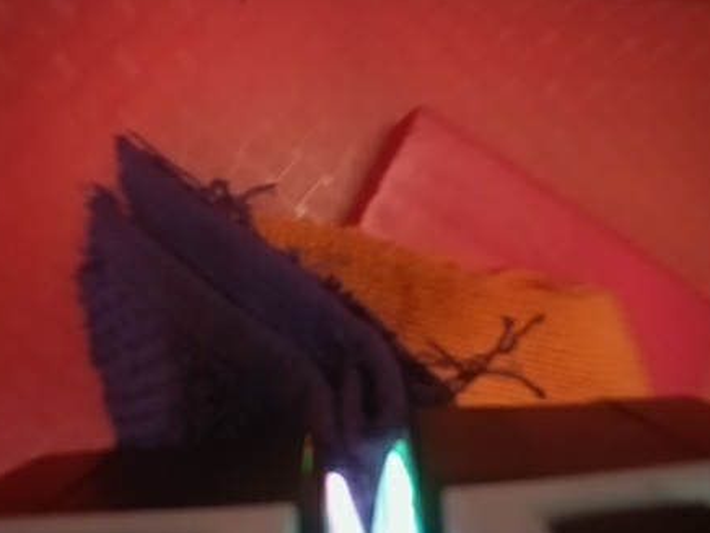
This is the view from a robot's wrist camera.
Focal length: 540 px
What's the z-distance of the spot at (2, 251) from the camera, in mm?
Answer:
92 millimeters
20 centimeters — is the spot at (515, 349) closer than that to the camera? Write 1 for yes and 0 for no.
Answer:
1
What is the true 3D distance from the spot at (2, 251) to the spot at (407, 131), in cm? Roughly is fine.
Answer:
7 centimeters
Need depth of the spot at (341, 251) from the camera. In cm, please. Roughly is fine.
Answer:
9 centimeters
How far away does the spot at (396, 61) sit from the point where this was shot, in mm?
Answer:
105 millimeters
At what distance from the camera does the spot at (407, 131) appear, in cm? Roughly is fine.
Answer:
9 centimeters
